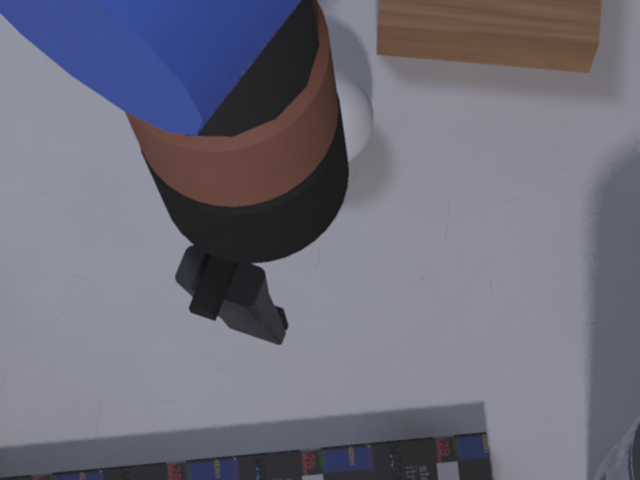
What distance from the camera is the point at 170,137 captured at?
1.427 ft

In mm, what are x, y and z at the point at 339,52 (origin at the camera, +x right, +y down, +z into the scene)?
(9, -86, 767)

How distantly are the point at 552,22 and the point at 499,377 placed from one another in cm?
15.7

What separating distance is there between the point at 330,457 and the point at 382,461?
0.85 inches

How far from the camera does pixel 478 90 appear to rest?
0.761 meters

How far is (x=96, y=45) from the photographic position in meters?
0.363

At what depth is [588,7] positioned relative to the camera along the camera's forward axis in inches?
28.99

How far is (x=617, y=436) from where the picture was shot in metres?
0.713

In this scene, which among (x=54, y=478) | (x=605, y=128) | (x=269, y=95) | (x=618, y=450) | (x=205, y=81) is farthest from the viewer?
(x=605, y=128)

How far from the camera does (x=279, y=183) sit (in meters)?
0.464

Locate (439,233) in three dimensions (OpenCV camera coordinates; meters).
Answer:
(0.053, -0.003, 0.741)

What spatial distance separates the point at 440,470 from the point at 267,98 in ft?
1.018

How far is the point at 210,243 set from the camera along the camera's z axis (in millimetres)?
508

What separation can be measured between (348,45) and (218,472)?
206 mm

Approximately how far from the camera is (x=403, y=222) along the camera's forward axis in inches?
29.24

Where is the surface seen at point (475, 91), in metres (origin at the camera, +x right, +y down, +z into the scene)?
(0.070, -0.067, 0.761)

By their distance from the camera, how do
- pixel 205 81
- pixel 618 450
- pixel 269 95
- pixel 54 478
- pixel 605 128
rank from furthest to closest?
pixel 605 128, pixel 54 478, pixel 618 450, pixel 269 95, pixel 205 81

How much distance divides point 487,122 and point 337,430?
0.155 meters

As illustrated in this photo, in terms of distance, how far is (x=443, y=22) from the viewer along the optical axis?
736mm

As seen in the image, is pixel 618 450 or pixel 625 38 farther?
pixel 625 38

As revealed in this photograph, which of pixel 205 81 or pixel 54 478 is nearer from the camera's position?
pixel 205 81

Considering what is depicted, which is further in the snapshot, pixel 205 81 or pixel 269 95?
pixel 269 95

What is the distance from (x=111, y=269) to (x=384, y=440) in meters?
0.141
